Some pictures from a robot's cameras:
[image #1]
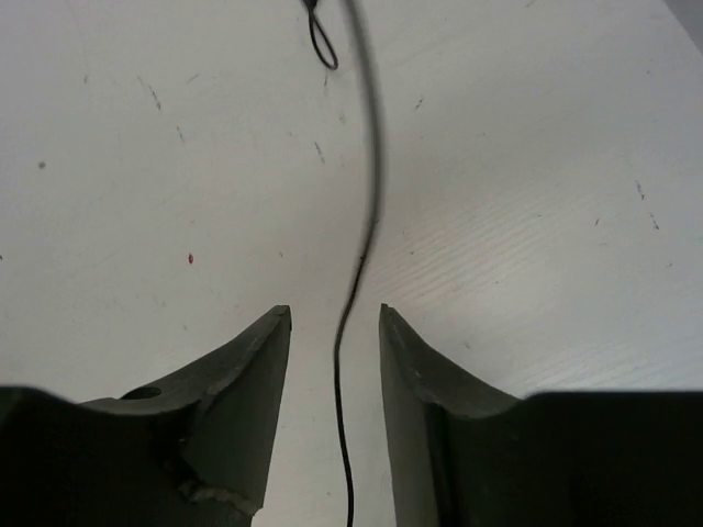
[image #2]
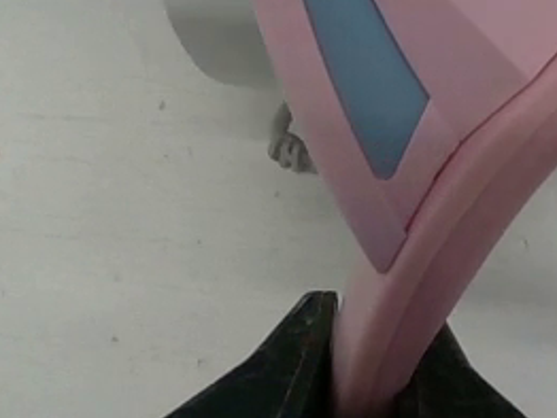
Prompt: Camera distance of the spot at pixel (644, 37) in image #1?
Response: Depth: 211 mm.

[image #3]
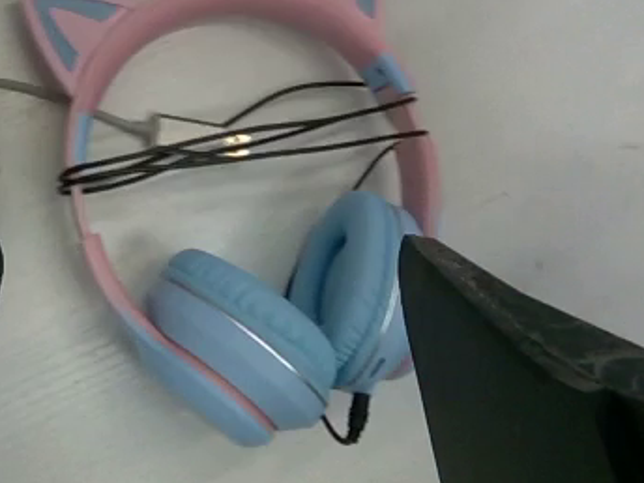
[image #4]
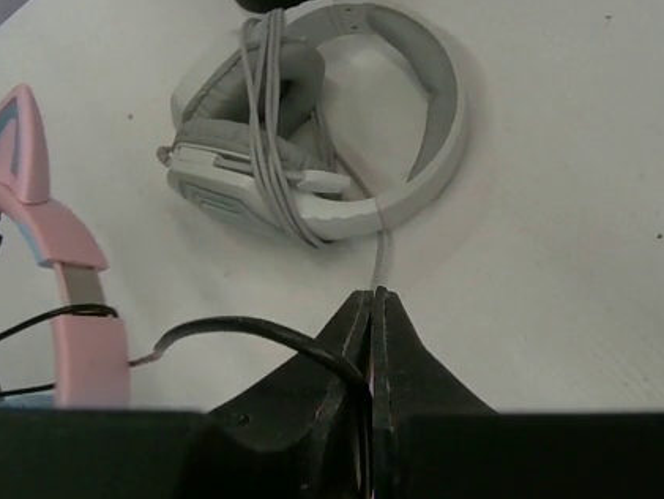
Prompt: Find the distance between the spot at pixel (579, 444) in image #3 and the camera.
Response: Looks like 80 mm.

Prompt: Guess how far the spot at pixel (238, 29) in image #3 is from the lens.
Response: Depth: 354 mm.

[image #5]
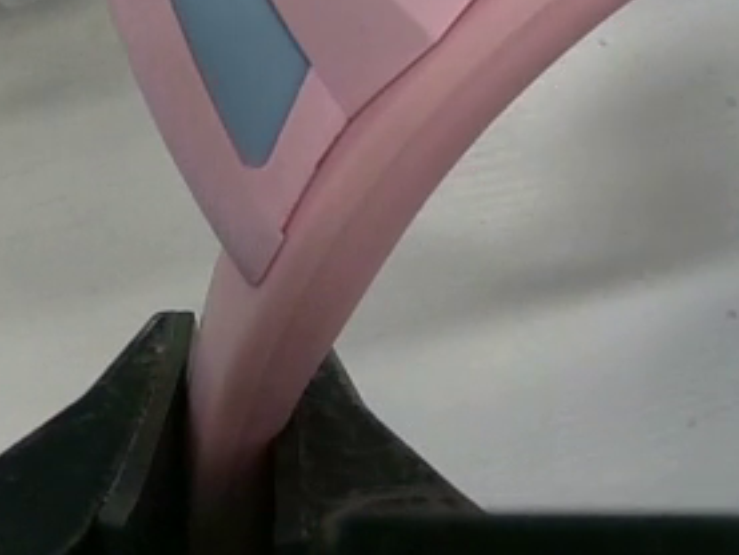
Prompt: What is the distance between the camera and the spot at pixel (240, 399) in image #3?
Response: 285 mm, roughly.

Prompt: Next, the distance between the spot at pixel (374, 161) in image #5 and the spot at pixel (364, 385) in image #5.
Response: roughly 250 mm

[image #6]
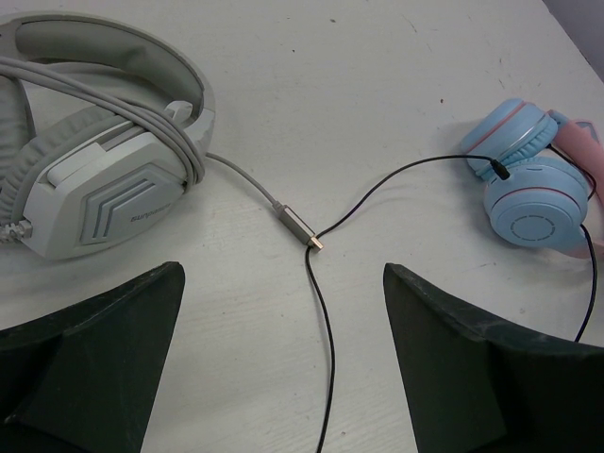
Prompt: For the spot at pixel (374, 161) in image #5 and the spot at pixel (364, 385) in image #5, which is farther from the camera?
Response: That's the spot at pixel (364, 385) in image #5.

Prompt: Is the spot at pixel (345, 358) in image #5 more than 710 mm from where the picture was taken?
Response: No

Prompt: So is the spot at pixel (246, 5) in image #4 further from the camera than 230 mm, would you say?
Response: Yes

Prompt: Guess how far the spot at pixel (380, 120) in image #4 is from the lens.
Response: Approximately 460 mm.

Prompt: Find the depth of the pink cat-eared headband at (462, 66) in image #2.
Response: 85 mm, roughly.

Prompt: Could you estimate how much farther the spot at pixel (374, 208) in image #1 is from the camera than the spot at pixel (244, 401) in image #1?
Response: 160 mm farther.

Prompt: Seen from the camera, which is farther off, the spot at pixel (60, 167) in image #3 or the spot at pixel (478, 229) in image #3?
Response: The spot at pixel (478, 229) in image #3 is deeper.

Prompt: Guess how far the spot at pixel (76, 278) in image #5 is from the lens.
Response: 321 mm, roughly.

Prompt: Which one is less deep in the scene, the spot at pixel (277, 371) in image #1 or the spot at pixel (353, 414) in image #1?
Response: I'd say the spot at pixel (277, 371) in image #1.

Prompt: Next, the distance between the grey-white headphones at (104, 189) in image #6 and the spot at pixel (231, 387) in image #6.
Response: It's about 156 mm.

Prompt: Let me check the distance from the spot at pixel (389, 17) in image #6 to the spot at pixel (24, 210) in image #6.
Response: My estimate is 462 mm.

